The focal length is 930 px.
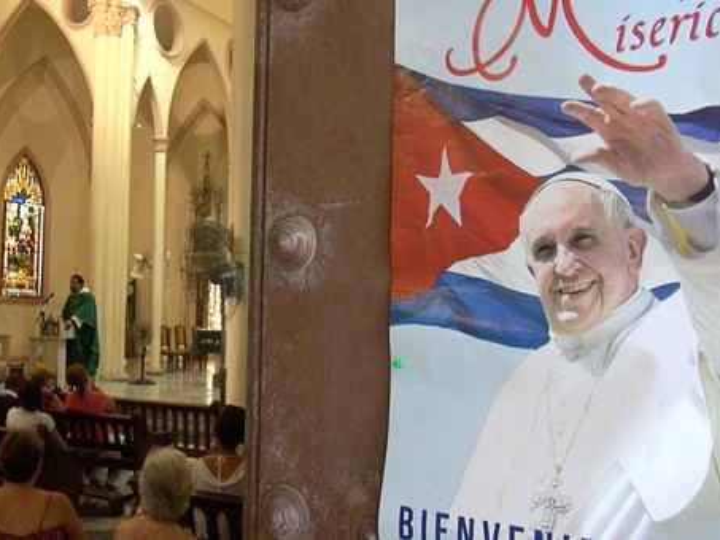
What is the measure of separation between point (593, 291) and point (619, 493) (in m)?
0.24

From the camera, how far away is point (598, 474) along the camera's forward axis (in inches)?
44.2

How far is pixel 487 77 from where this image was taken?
4.09 feet

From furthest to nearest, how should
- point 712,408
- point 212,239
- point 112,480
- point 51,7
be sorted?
point 51,7 > point 212,239 > point 112,480 > point 712,408

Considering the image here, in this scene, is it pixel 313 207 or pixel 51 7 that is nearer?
pixel 313 207

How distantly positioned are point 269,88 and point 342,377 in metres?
0.44

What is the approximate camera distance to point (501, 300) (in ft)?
3.95

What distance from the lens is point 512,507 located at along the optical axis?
1184 mm

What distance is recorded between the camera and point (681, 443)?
108 centimetres

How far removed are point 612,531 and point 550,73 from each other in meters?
0.57

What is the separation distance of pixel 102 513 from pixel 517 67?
5.75 metres

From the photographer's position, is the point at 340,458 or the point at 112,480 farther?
the point at 112,480

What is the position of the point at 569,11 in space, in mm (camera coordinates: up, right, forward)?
(325, 263, 1176)

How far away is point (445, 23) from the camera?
1286 mm

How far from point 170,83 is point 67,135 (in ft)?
12.5

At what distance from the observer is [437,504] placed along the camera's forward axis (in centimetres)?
125

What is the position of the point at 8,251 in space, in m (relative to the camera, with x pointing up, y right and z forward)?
(0.38, -7.36, 19.36)

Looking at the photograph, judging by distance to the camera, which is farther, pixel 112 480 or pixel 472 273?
pixel 112 480

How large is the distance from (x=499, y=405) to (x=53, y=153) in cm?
2045

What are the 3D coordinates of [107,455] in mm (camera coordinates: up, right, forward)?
(-1219, -1664, 6095)

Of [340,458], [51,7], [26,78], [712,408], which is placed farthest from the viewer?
[26,78]

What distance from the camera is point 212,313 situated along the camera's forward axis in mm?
22709

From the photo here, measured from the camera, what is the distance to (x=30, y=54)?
18721 mm
